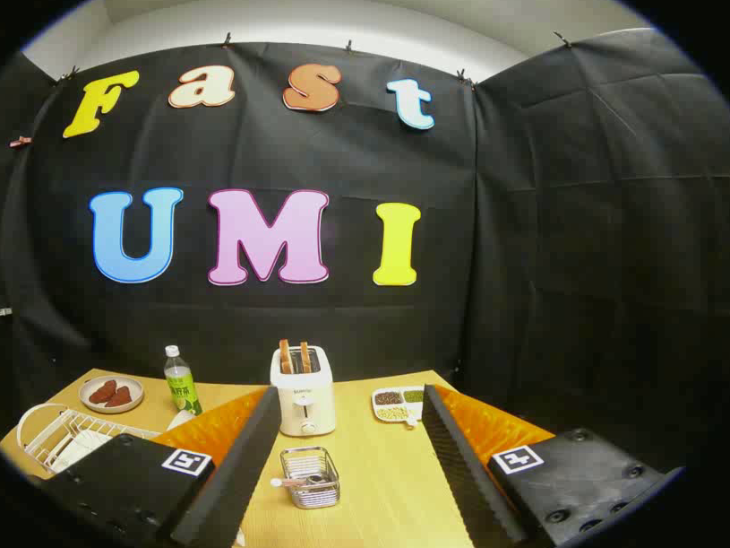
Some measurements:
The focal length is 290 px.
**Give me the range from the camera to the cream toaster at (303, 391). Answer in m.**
0.480 meters

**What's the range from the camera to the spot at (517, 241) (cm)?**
93.8 centimeters

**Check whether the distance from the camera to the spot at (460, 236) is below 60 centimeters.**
no

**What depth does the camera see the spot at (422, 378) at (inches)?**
31.5 inches

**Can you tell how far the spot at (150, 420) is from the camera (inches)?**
17.6 inches

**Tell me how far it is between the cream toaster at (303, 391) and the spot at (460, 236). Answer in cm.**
82.7 centimeters

